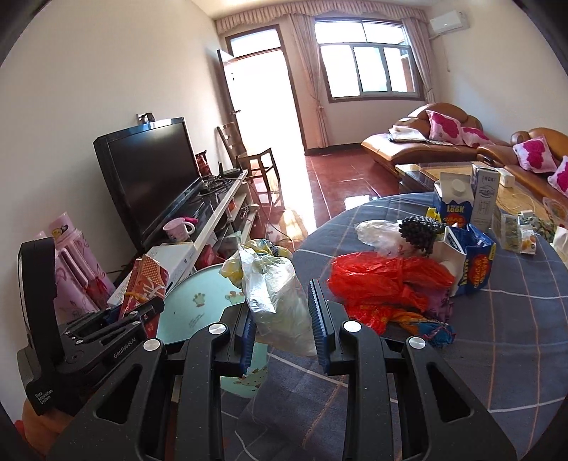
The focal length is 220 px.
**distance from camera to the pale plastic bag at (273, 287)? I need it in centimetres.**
About 10.6 cm.

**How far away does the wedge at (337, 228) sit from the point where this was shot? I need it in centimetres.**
Not found.

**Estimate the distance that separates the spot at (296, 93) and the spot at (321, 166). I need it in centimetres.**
About 135.8 cm.

